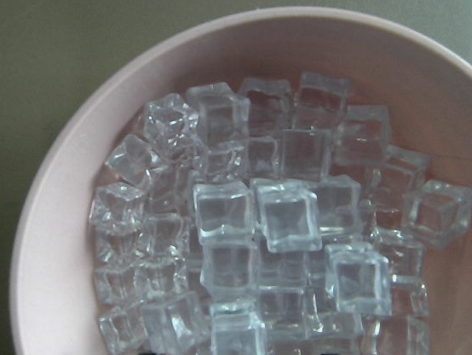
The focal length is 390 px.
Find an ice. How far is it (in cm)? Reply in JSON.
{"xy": [438, 207], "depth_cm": 17.9}
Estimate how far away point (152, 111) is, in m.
0.172
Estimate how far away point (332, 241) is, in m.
0.179
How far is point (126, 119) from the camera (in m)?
0.168
